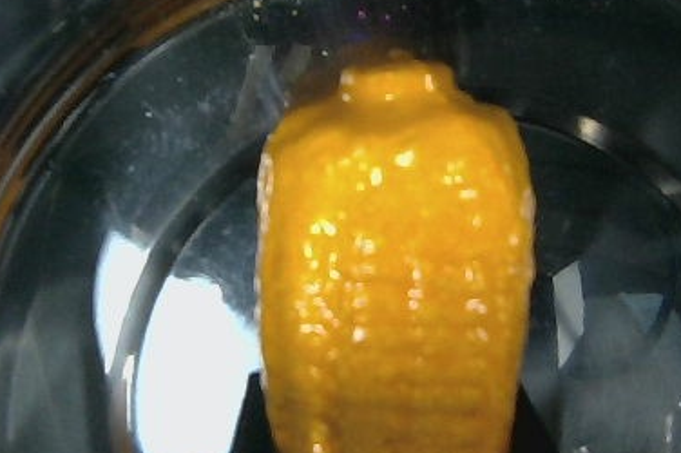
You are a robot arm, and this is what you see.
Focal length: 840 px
State the distance between the gripper fingertips and the corn at (397, 298). I need it in mm.
49 mm
